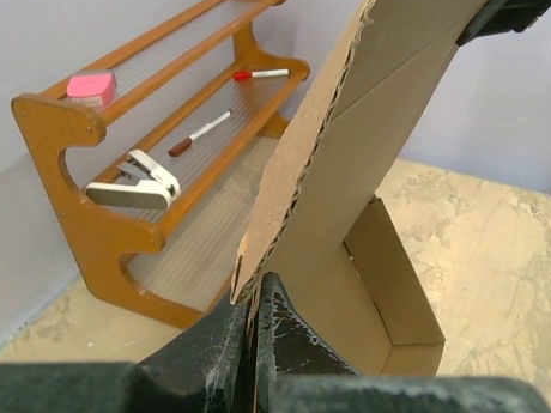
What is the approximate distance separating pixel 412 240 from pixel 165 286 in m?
0.383

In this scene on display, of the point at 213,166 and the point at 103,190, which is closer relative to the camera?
the point at 103,190

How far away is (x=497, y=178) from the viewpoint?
889 millimetres

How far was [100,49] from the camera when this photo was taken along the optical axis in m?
0.637

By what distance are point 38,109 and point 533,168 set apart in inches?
31.80

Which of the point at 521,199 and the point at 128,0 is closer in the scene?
the point at 128,0

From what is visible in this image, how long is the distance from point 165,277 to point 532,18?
54.7cm

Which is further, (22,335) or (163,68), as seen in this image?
(22,335)

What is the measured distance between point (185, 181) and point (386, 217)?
282 mm

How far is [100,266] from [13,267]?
11.6cm

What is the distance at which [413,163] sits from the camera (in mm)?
894

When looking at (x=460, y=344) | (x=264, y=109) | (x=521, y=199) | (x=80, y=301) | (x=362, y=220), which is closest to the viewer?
(x=362, y=220)

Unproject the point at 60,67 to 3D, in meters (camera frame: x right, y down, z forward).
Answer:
(-0.270, -0.175, 0.587)

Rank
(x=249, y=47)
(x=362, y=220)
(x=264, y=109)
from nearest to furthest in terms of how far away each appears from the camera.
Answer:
(x=362, y=220)
(x=264, y=109)
(x=249, y=47)

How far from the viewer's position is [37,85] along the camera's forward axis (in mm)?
565

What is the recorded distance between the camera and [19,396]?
1.24 inches

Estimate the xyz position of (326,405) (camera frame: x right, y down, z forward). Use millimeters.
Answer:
(3, 13, 31)

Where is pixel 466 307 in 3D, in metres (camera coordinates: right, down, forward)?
(0.261, 0.137, 0.629)

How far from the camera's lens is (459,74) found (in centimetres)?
80.7

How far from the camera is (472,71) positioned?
793 millimetres

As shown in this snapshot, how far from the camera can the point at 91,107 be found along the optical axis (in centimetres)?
47.2

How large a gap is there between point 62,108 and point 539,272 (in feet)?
2.172

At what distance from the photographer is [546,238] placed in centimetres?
72.7
